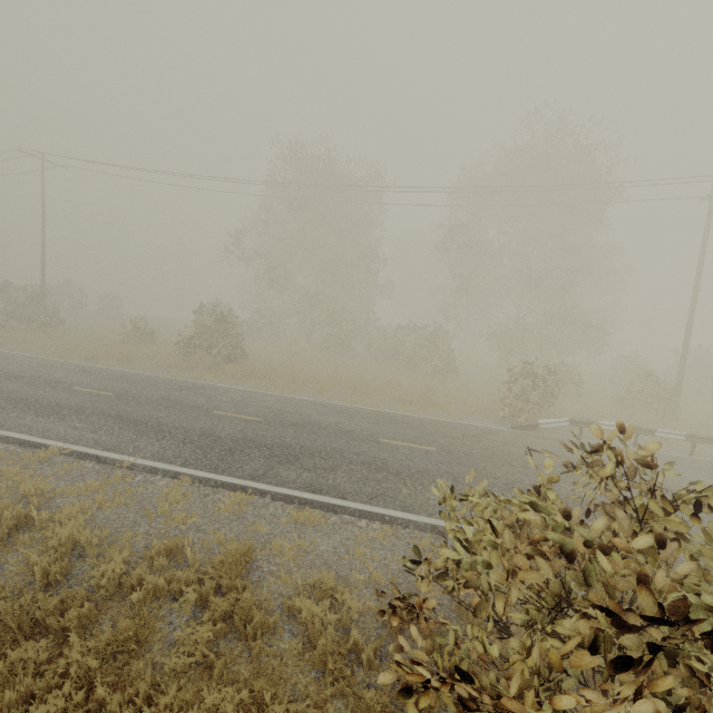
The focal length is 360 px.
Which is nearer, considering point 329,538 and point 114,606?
point 114,606

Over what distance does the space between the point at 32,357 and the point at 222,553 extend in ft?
61.8

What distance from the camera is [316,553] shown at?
255 inches

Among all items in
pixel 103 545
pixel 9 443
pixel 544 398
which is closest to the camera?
pixel 103 545

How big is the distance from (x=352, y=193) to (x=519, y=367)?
792 inches

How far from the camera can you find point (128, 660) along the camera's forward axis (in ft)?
14.6

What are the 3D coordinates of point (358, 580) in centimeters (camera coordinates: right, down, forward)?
(3, 373, 593)

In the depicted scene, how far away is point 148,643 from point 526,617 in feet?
15.6

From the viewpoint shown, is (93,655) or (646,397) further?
(646,397)

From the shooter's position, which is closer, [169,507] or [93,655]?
[93,655]

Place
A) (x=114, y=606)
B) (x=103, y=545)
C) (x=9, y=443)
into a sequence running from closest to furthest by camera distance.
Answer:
(x=114, y=606) → (x=103, y=545) → (x=9, y=443)

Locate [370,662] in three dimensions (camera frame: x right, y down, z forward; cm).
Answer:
(18, 387, 452)

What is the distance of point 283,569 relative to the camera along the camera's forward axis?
601cm

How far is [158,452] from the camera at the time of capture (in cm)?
924

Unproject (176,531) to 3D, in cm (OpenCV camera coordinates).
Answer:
(-336, 328, 666)

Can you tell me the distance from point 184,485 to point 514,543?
7267 millimetres

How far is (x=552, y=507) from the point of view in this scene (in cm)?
271

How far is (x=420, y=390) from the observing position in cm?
1917

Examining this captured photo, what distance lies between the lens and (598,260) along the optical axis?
27.5 metres

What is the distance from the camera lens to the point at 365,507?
778 cm

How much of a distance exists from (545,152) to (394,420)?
22.3 metres
